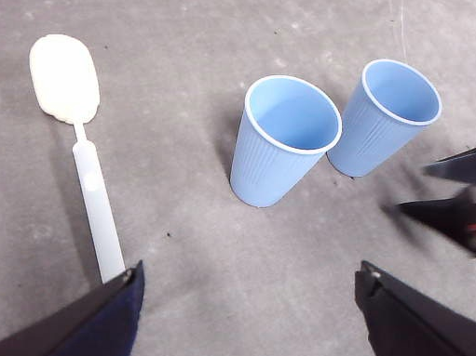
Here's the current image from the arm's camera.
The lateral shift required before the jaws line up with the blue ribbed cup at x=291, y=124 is four centimetres right.
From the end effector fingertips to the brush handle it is twenty-four centimetres.
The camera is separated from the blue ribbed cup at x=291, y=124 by forty centimetres.
